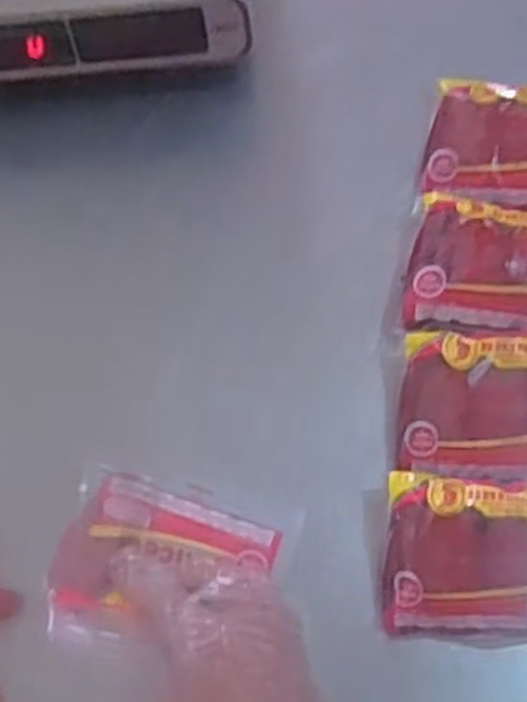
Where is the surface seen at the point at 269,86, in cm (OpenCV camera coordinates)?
(0.5, -20.1, 73.3)

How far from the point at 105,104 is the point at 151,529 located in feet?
1.091

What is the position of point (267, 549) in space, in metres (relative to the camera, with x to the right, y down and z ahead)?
(0.002, 0.130, 0.606)

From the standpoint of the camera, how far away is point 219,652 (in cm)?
51.8

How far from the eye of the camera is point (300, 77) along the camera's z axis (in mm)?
734

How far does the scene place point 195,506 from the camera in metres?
0.625

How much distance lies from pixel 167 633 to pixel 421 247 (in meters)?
0.305

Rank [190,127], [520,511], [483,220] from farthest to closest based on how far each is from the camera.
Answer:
1. [190,127]
2. [483,220]
3. [520,511]

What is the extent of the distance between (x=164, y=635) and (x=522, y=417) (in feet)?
0.854

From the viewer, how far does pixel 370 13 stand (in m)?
0.755

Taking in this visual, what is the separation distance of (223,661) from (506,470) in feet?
0.712

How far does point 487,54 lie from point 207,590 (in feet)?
1.518

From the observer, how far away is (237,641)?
523 millimetres

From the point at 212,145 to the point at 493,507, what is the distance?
13.73 inches

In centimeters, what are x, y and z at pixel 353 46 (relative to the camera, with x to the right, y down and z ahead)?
(7.0, -23.5, 74.3)

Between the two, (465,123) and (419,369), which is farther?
(465,123)

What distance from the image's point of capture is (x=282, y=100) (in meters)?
0.730

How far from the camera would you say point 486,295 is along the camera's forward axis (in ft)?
2.030

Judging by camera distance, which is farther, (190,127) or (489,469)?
(190,127)

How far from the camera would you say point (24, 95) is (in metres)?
0.739

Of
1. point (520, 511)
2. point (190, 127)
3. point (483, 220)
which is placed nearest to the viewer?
point (520, 511)

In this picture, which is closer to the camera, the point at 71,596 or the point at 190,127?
the point at 71,596

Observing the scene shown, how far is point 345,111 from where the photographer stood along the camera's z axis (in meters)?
0.718
